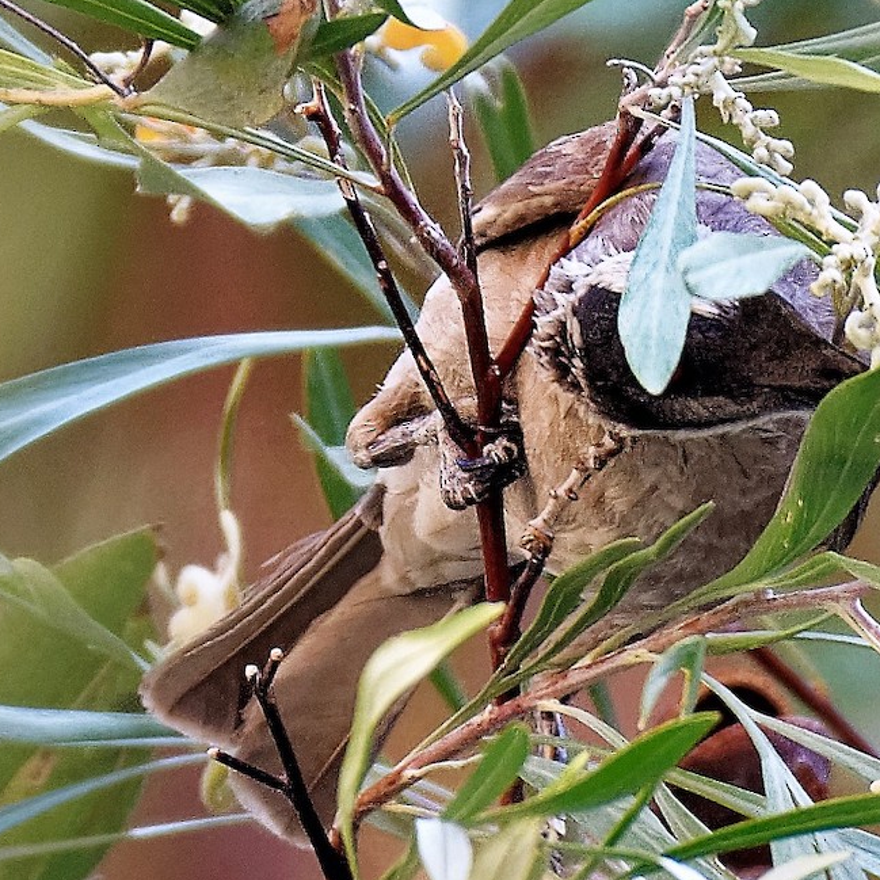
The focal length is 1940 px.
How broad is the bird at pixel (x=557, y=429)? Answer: 66mm
